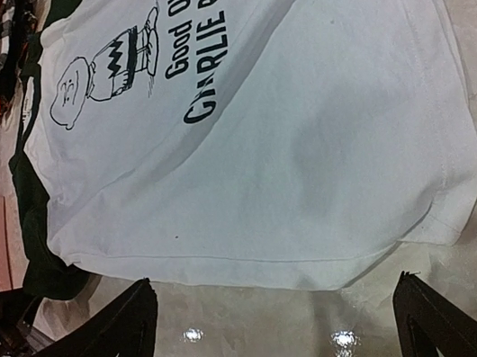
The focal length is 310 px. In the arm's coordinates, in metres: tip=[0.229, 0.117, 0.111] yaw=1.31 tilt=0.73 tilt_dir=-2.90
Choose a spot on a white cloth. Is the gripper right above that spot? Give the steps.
White cloth: at (295, 138)
Where the gripper would land: (339, 250)
Offset right in the picture ~ -0.027 m
Offset up in the picture ~ 0.075 m
Picture right, in the arm's axes = (cos(yaw), sin(yaw)) = (cos(1.31), sin(1.31)) = (0.258, 0.966)
Picture up, in the arm's axes = (-sin(yaw), cos(yaw)) = (-0.966, 0.258)
Move = offset right * picture right + offset up * picture up = -0.027 * (0.258, 0.966) + 0.075 * (-0.966, 0.258) = (-0.079, -0.007) m
Goal = tip + move = (0.229, 0.117) + (-0.079, -0.007) = (0.150, 0.110) m
Length of the move = sqrt((-0.079)**2 + (-0.007)**2) = 0.079 m
Lined up (within 0.02 m)? 0.079 >= 0.02, so no
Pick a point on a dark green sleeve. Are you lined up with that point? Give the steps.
Dark green sleeve: at (49, 279)
Where the gripper would land: (339, 250)
Offset right in the picture ~ -0.316 m
Offset up in the picture ~ -0.067 m
Picture right, in the arm's axes = (cos(yaw), sin(yaw)) = (cos(1.31), sin(1.31)) = (0.258, 0.966)
Picture up, in the arm's axes = (-sin(yaw), cos(yaw)) = (-0.966, 0.258)
Move = offset right * picture right + offset up * picture up = -0.316 * (0.258, 0.966) + (-0.067) * (-0.966, 0.258) = (-0.017, -0.323) m
Goal = tip + move = (0.229, 0.117) + (-0.017, -0.323) = (0.212, -0.206) m
Length of the move = sqrt((-0.017)**2 + (-0.323)**2) = 0.323 m
Lined up (within 0.02 m)? 0.323 >= 0.02, so no
